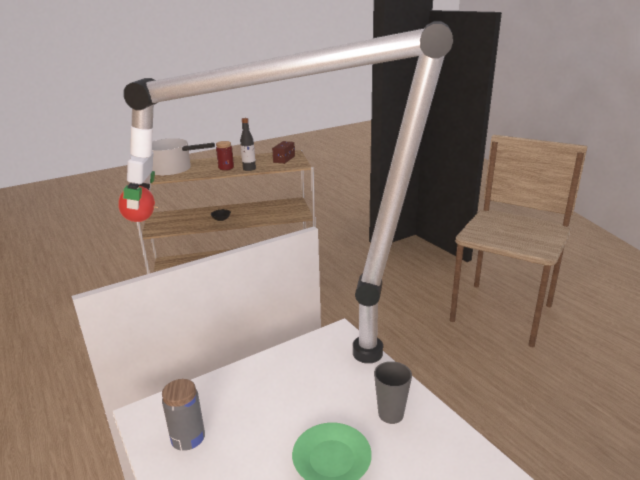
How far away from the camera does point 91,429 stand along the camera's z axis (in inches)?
77.69

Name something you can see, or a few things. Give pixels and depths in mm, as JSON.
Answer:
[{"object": "cup", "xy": [392, 395], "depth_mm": 1000}, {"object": "plate", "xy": [331, 453], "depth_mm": 979}]

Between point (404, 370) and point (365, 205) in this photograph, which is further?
point (365, 205)

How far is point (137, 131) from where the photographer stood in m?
1.082

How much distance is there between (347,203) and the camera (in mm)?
3951

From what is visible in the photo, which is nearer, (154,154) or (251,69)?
(251,69)

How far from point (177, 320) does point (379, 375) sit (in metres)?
0.535

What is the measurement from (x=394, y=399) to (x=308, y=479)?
0.733 feet

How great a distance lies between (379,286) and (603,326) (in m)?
1.849

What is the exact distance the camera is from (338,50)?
3.051 ft

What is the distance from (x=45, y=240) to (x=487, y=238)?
290.6 centimetres

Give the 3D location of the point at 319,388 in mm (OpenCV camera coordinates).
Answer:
(-1, 334, 1144)

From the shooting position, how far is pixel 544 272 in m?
2.172

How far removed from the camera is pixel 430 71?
0.907 m

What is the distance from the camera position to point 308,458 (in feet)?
3.178

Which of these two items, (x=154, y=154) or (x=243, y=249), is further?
(x=154, y=154)

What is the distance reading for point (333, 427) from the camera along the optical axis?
1.023 m

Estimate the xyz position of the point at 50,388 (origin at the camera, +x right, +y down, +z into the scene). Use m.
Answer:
(-1.159, 0.639, 2.185)
